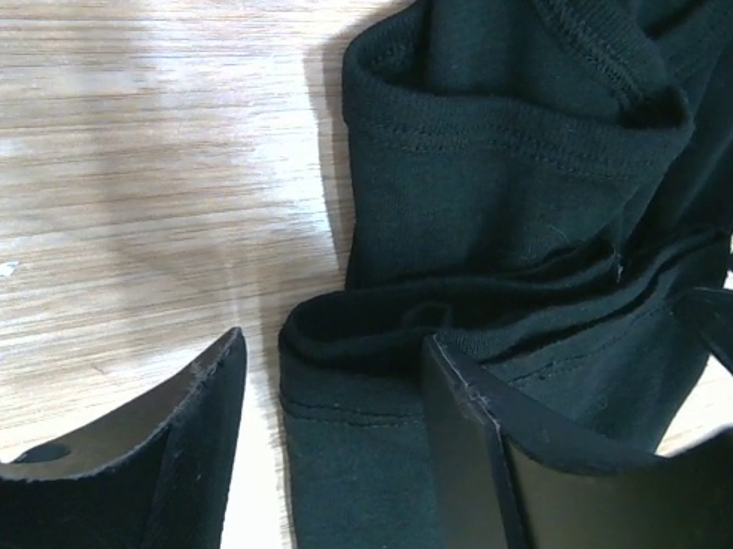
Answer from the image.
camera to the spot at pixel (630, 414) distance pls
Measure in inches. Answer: 9.0
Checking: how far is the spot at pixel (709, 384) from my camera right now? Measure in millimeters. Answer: 278
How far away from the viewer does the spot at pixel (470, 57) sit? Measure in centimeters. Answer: 14.1
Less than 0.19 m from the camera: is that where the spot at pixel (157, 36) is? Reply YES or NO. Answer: YES
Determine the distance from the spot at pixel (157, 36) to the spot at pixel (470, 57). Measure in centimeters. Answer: 7.2
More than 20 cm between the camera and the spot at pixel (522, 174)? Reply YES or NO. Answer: NO
